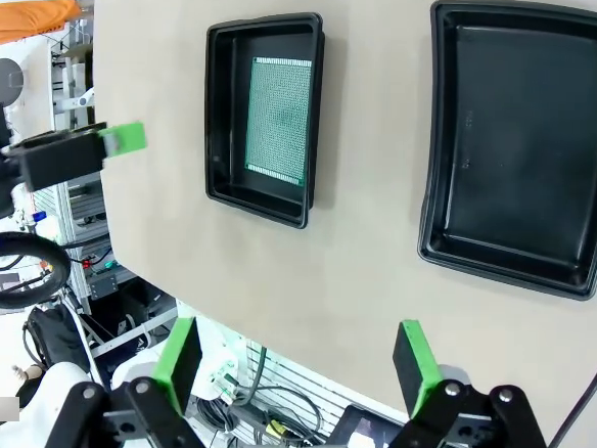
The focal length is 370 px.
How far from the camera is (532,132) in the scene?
216 millimetres

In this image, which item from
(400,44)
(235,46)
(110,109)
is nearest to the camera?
(400,44)

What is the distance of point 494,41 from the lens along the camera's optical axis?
212 mm

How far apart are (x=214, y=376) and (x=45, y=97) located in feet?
4.27

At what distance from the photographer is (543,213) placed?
22.5 centimetres

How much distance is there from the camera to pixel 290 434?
69.6cm

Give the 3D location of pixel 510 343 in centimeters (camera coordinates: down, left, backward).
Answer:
(10.1, -18.1, -26.3)

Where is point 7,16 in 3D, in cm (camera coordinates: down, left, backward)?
(-125.0, 174.2, -141.6)

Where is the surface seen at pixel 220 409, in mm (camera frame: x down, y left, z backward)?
(468, 196, -825)

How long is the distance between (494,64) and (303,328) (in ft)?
1.08

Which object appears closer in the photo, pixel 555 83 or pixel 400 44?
pixel 555 83

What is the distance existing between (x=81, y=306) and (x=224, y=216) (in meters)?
1.51

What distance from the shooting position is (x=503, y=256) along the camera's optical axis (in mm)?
241

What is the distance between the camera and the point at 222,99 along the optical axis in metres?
0.37

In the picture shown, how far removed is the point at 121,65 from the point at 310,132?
404 mm

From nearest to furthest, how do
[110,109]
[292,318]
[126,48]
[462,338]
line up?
1. [462,338]
2. [292,318]
3. [126,48]
4. [110,109]

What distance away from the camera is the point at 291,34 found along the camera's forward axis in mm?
311

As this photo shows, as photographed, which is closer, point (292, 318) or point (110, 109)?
point (292, 318)

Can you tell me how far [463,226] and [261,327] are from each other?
290 millimetres

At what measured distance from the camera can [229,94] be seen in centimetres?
37.4

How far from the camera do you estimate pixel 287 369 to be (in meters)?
0.67

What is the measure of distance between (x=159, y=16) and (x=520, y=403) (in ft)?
1.77

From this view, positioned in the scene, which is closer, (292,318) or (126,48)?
(292,318)
